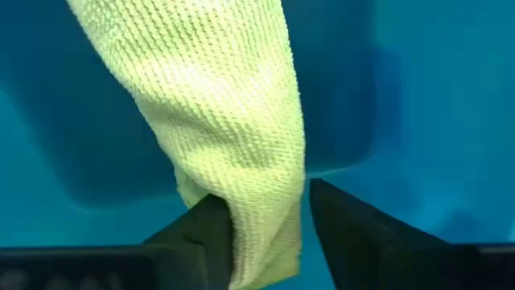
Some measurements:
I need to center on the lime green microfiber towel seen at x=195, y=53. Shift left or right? left
